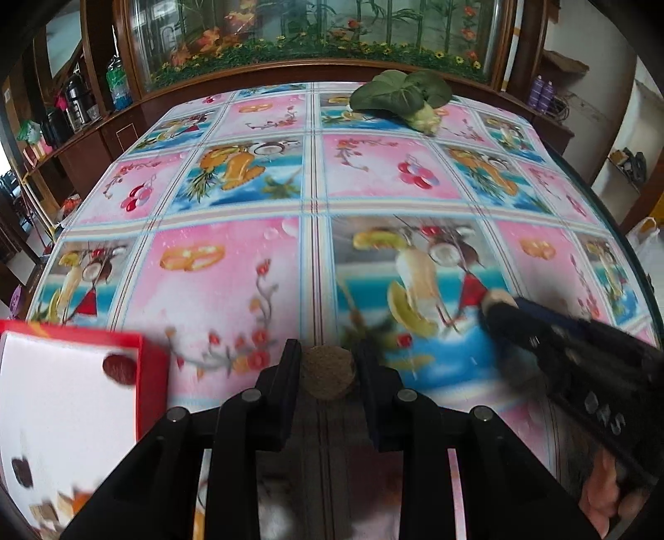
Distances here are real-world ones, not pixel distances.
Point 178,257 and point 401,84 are 34 centimetres apart.
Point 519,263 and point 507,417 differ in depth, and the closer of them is point 507,417.
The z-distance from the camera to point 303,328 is 14 centimetres.
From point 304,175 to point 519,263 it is 20 centimetres.
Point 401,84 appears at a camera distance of 26 centimetres.
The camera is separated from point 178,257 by 16 centimetres.
